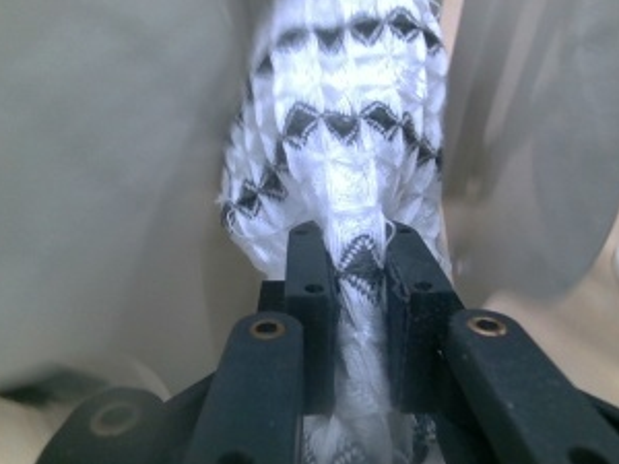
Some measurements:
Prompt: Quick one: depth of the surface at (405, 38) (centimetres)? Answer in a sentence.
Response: It's roughly 11.6 centimetres from the lens.

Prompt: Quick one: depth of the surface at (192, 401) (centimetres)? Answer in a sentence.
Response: It's roughly 6.2 centimetres from the lens.

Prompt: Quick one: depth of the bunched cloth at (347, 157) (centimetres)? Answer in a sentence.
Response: It's roughly 10.0 centimetres from the lens.

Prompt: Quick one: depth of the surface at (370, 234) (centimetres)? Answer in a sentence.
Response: It's roughly 9.4 centimetres from the lens.

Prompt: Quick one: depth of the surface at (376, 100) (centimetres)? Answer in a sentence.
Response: It's roughly 10.9 centimetres from the lens.

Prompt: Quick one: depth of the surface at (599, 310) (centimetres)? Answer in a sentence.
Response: It's roughly 20.0 centimetres from the lens.

